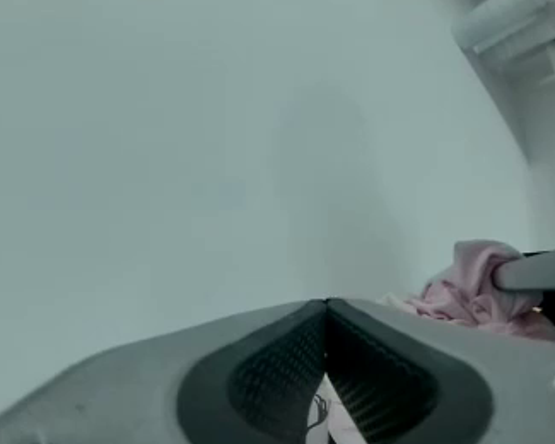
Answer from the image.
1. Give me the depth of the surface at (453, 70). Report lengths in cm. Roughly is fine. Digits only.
71
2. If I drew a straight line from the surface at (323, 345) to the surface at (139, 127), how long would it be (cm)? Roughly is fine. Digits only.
42
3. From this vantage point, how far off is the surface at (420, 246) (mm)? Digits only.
574
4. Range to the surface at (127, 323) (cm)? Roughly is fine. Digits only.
37
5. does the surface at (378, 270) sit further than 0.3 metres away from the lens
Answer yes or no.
Yes.
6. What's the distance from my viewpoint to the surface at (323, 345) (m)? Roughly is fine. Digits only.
0.11
